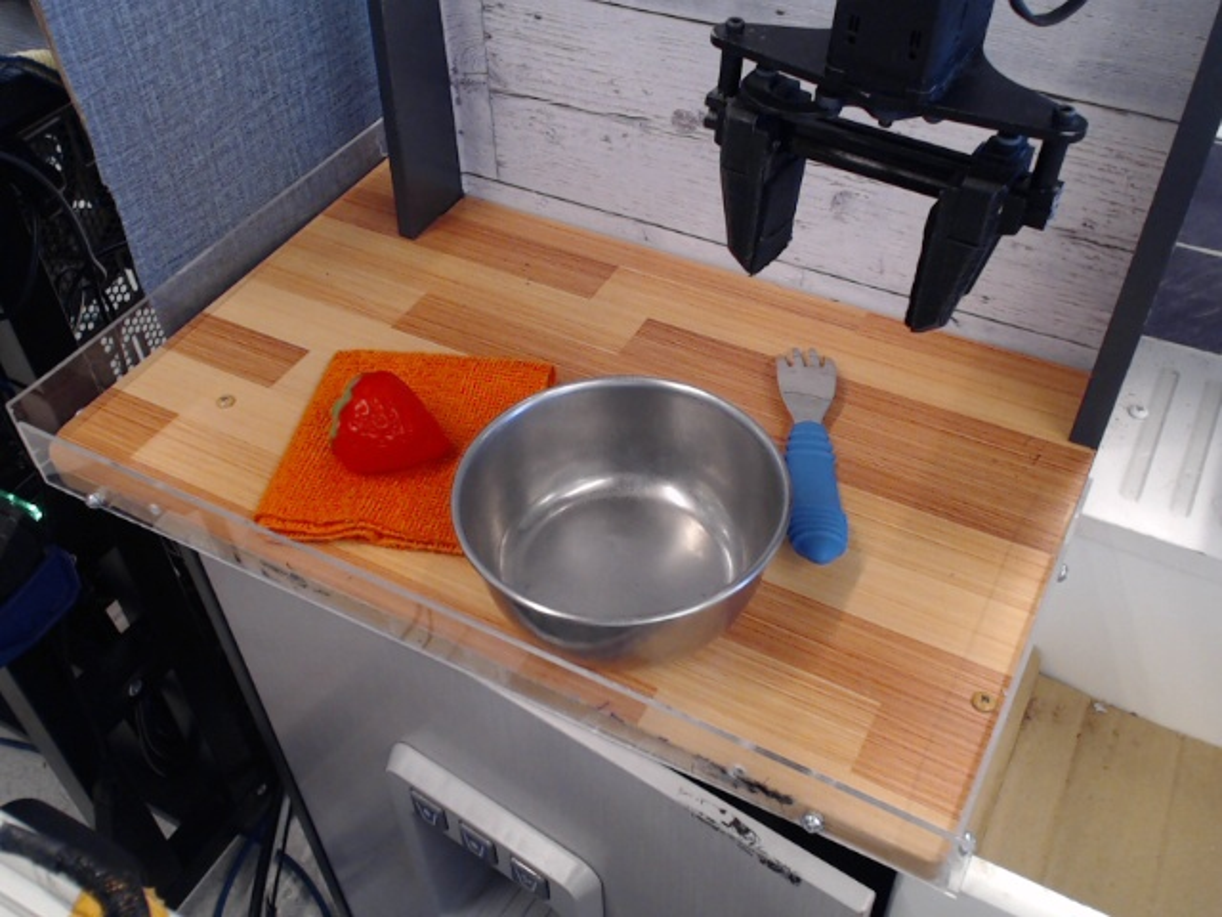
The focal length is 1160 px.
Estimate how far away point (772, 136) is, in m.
0.321
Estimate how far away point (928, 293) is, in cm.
31.9
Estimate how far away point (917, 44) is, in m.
0.283
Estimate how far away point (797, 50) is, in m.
0.312
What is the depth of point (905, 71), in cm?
28.9
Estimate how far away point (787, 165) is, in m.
0.342
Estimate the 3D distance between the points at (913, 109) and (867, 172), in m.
0.027
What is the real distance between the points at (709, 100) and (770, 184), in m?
0.030
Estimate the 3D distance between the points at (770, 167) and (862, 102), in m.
0.038
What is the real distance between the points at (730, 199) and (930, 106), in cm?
6.6
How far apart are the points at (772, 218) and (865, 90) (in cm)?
5.8
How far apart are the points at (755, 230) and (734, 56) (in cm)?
4.9
